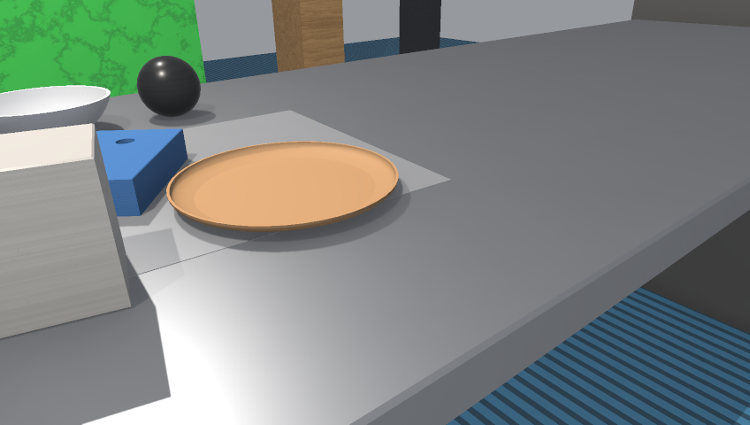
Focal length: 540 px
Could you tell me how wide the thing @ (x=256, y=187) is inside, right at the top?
0.14 meters

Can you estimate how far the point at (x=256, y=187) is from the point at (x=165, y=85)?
0.20 meters

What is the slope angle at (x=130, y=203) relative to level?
90°

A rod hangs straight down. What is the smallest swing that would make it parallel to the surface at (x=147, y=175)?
0°

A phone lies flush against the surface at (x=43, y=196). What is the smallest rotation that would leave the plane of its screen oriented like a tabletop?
90°

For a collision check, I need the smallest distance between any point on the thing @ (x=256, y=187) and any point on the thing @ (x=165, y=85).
0.14 meters

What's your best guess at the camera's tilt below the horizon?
25°

